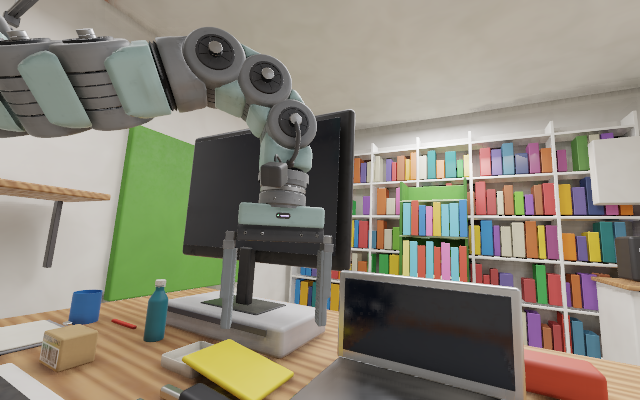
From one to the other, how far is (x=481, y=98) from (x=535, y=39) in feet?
3.449

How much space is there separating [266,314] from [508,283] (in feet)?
10.317

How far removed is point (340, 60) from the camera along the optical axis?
9.571ft

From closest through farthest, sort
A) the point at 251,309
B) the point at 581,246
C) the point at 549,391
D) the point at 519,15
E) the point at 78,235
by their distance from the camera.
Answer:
the point at 549,391 → the point at 251,309 → the point at 78,235 → the point at 519,15 → the point at 581,246

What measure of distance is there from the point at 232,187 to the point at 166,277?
1957 mm

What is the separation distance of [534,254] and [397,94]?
2.410 meters

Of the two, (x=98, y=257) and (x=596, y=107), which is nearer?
(x=98, y=257)

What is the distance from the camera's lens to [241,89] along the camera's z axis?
0.348 metres

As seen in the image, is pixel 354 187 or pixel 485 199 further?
pixel 354 187

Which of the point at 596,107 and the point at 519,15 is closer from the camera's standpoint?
the point at 519,15

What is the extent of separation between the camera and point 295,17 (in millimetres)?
2378

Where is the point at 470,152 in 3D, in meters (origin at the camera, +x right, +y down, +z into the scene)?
(1.853, -0.585, 3.406)

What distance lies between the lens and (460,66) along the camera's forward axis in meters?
2.920

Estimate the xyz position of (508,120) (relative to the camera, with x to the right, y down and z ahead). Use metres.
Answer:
(2.510, -1.059, 3.684)

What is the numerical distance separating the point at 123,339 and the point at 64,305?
1.690 metres

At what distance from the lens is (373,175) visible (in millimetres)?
3980

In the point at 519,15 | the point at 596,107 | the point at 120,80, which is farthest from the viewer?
the point at 596,107

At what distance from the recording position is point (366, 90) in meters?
3.472

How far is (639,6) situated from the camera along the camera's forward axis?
6.932ft

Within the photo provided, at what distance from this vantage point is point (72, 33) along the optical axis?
210.2cm

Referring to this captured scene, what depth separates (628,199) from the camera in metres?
2.607

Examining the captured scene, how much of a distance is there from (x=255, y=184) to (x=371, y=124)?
145.80 inches

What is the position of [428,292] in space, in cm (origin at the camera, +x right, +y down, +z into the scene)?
(28.0, 23.8, 71.3)
